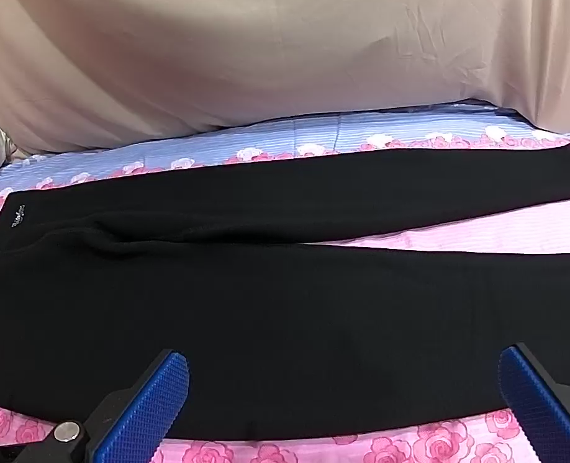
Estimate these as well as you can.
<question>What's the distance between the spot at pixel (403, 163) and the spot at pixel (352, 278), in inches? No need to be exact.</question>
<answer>8 in</answer>
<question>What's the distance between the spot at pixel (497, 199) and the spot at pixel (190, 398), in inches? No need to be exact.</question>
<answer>14 in</answer>
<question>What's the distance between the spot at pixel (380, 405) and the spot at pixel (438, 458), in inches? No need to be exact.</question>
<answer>2 in</answer>
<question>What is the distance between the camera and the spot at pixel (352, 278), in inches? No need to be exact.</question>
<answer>12 in</answer>
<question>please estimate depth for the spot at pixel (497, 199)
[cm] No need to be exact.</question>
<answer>37 cm</answer>
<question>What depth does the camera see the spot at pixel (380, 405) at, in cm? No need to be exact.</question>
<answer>21 cm</answer>
